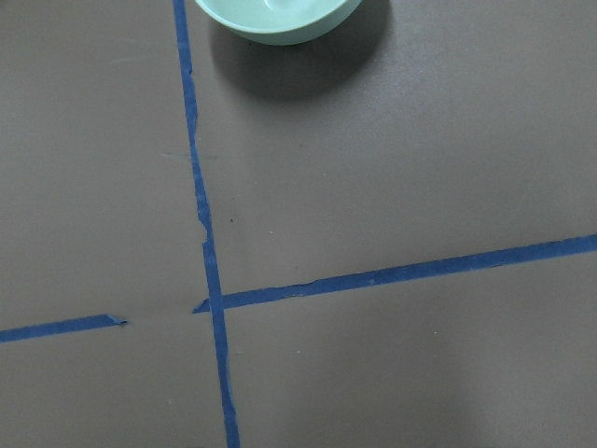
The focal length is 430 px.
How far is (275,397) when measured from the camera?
0.300m

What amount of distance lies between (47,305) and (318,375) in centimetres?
22.4

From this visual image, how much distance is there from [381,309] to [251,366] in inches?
3.97

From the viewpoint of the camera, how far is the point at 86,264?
34.0 cm

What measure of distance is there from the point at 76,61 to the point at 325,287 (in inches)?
10.87

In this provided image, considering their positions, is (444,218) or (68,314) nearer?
(444,218)

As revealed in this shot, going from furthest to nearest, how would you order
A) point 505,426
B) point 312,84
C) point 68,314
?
point 68,314, point 312,84, point 505,426

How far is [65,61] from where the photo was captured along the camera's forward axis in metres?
0.359

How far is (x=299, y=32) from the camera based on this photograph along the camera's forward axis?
0.901 ft

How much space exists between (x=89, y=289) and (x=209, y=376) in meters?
0.119

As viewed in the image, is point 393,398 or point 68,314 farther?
point 68,314

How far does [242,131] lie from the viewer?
0.320 metres

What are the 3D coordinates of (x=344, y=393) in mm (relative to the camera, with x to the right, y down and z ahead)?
(30, 115, 291)

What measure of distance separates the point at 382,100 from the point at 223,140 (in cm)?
11.9

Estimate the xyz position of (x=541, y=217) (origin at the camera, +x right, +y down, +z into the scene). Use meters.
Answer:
(0.152, -0.003, 0.272)

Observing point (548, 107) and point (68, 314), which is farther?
point (68, 314)

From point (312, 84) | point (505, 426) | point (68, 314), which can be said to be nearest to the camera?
point (505, 426)

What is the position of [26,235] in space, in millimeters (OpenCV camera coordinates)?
(-224, 11, 354)

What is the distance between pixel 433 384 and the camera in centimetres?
27.9

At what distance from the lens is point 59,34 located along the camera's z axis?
1.189ft

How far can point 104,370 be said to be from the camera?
0.330m

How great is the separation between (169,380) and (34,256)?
0.503 feet

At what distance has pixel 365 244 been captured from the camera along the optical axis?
29.5 cm
